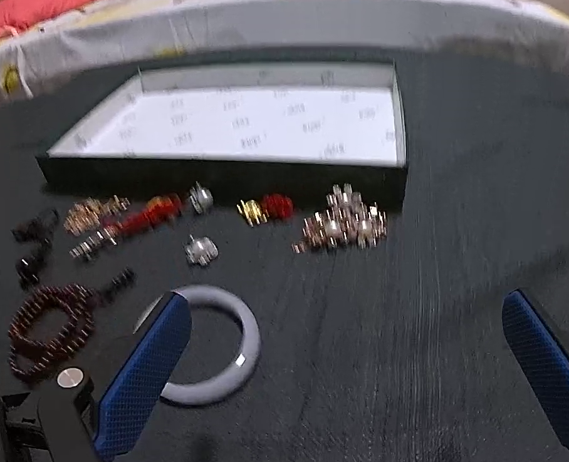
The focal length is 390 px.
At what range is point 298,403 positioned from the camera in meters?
0.167

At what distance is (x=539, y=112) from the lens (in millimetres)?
343

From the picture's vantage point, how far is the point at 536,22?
48.8 cm

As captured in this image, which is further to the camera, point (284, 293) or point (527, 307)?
point (284, 293)

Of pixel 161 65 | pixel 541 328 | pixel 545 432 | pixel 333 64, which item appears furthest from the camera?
pixel 161 65

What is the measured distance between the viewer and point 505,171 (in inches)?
10.75

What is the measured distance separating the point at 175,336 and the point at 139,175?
0.213 m

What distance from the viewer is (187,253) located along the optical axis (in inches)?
9.56

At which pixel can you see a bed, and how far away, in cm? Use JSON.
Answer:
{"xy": [341, 7], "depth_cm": 57.1}

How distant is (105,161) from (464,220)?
0.908 feet

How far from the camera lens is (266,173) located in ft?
0.859

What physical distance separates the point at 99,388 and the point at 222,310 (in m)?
0.140

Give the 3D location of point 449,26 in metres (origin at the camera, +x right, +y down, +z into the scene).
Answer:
(0.272, -0.345, 0.540)

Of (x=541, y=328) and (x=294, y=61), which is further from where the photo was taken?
(x=294, y=61)

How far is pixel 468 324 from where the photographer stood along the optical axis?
0.601 feet

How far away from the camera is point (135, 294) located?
0.740ft

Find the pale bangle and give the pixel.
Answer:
(216, 345)

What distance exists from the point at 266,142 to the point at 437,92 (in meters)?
0.218

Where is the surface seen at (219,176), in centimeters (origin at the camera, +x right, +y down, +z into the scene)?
(-4.7, -3.8, 27.3)
